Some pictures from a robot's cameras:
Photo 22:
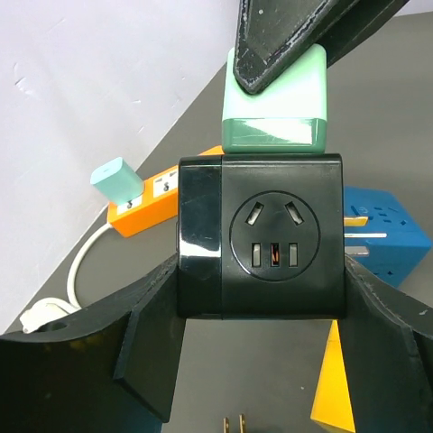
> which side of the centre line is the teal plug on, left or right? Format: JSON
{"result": "right"}
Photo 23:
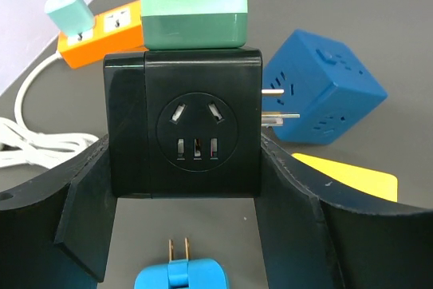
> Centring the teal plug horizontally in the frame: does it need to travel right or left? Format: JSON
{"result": "right"}
